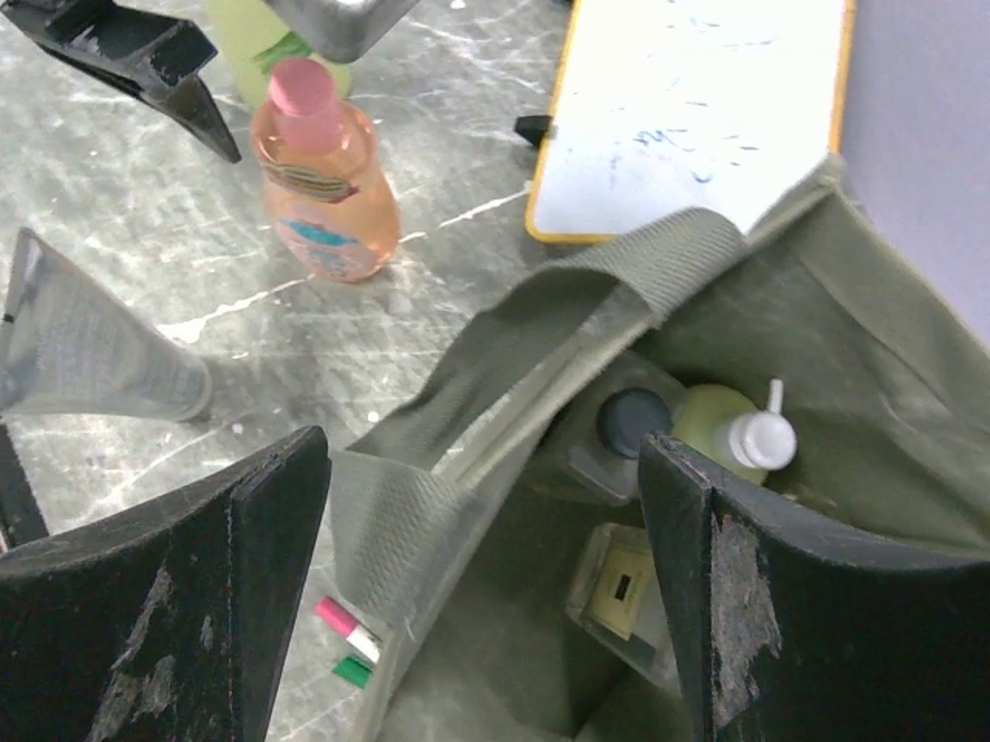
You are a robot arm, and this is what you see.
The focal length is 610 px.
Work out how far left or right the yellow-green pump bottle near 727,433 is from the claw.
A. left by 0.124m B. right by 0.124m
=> B. right by 0.124m
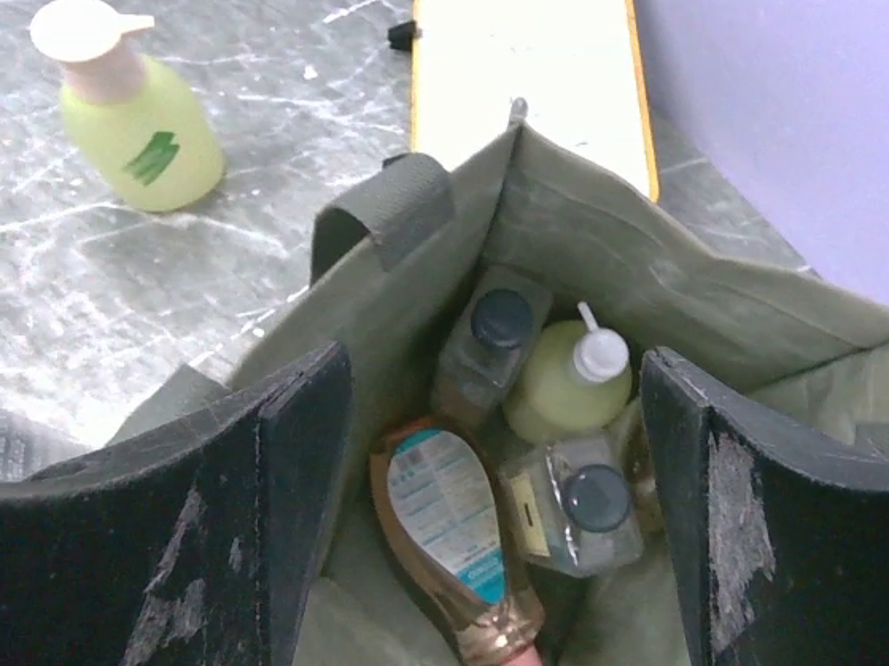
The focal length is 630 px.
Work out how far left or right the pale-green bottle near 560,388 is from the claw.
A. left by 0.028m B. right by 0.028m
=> B. right by 0.028m
